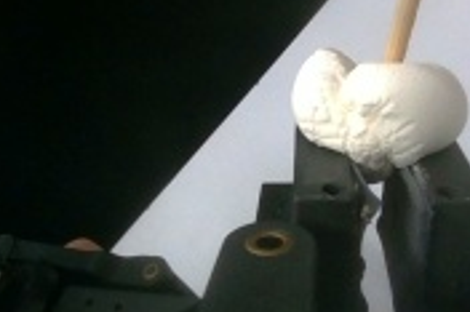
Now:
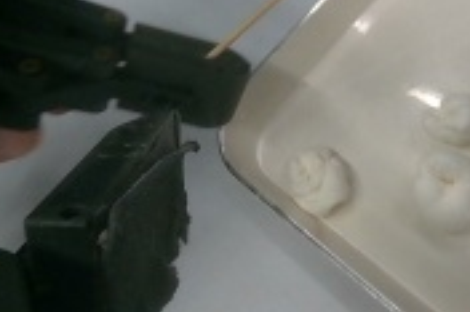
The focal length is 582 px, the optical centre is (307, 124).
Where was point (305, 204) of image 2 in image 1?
out of view
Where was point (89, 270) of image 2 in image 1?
on the gripper
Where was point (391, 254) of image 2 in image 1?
out of view
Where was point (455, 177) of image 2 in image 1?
out of view
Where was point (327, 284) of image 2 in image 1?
out of view
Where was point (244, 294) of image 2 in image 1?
out of view
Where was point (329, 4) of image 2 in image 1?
out of view
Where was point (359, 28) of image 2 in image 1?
out of view
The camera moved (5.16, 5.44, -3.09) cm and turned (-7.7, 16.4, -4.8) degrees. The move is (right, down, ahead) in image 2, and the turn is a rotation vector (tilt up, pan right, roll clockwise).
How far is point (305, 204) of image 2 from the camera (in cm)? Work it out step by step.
Same point in image 1: out of view, so can't triangulate
Estimated depth ≈ 21.0 cm
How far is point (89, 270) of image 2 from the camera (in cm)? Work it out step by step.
Same point in image 1: it moves with the camera, so can't triangulate
Estimated depth ≈ 7.0 cm
